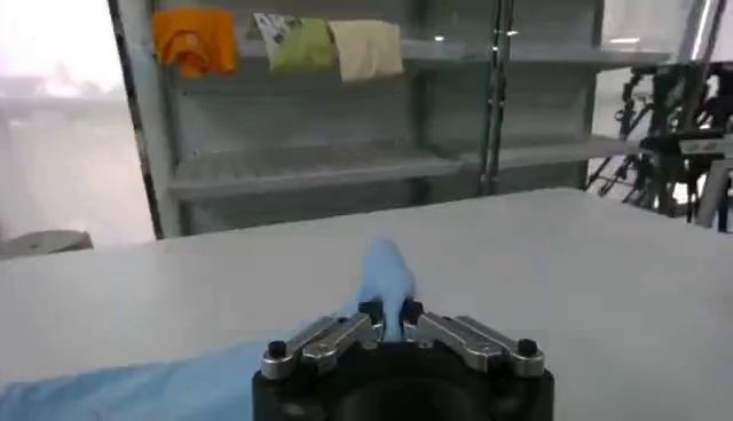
<question>Based on this photo, what's the distance between the spot at (159,221) and the spot at (577,262)? Use cm. Answer in a sentence.</question>
<answer>The segment joining the spot at (159,221) and the spot at (577,262) has a length of 89 cm.</answer>
<question>How far away does the spot at (159,221) sit from the point where this was shot? Use cm. Answer in a sentence.</question>
<answer>The depth of the spot at (159,221) is 91 cm.</answer>
<question>How long would a straight line from the spot at (676,231) to the spot at (124,268) be? Use cm. Answer in a sentence.</question>
<answer>The distance of the spot at (676,231) from the spot at (124,268) is about 75 cm.</answer>
<question>Would you say the spot at (176,149) is behind the spot at (676,231), depth-wise, from the camera's view? Answer yes or no.</question>
<answer>Yes</answer>
<question>Depth of the spot at (577,262) from the viewer? Use cm. Answer in a sentence.</question>
<answer>The distance between the lens and the spot at (577,262) is 45 cm.</answer>
